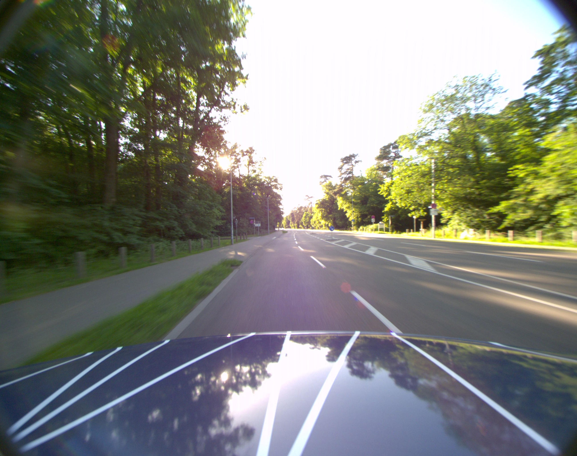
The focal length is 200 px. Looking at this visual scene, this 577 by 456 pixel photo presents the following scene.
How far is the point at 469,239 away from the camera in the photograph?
17.8 metres

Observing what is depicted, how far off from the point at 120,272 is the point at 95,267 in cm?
126

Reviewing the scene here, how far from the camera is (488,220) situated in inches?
825

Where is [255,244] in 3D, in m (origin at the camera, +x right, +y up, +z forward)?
(-3.40, -1.43, 20.12)

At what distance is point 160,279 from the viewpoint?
269 inches

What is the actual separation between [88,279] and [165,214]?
22.1 ft

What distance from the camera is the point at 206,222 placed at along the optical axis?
745 inches

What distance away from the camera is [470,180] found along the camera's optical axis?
21746 mm

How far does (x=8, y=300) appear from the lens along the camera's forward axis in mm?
4797

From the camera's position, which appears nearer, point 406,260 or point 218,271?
point 218,271

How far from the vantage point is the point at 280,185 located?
195ft

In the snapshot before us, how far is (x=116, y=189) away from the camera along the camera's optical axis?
1158cm

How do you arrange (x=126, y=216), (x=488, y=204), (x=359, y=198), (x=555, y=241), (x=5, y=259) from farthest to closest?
(x=359, y=198), (x=488, y=204), (x=555, y=241), (x=126, y=216), (x=5, y=259)

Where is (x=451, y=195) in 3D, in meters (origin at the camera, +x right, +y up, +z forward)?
(19.34, 4.14, 24.25)

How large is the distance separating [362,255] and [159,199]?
15975 millimetres

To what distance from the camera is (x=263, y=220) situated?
49.8 m

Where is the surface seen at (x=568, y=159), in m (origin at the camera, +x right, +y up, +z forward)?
(15.44, 3.93, 11.20)

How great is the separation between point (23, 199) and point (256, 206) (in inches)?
1646

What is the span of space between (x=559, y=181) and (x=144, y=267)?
76.8ft

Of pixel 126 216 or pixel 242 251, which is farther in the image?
pixel 242 251

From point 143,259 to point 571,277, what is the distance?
15.8m

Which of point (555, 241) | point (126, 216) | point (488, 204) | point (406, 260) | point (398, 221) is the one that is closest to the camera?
point (406, 260)
